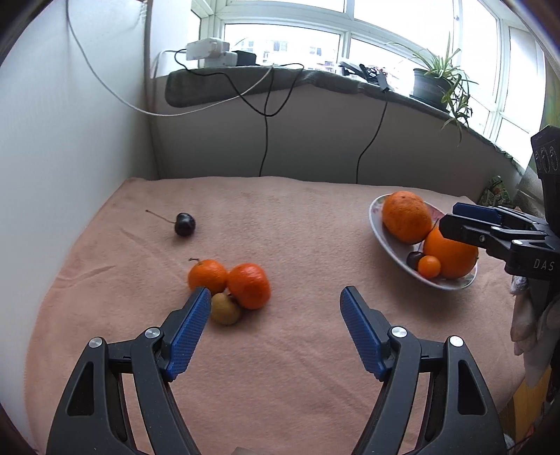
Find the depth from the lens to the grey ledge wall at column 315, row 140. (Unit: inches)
The grey ledge wall at column 315, row 140 sits about 17.4 inches away.
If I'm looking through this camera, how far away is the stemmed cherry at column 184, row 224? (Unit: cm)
It's about 23.3 centimeters away.
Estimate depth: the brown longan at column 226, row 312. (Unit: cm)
16.1 centimeters.
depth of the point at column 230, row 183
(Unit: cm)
Somewhere near 33.3 centimeters.
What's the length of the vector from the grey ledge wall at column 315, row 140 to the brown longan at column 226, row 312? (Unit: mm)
The distance is about 410 millimeters.
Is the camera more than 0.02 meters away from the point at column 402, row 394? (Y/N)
Y
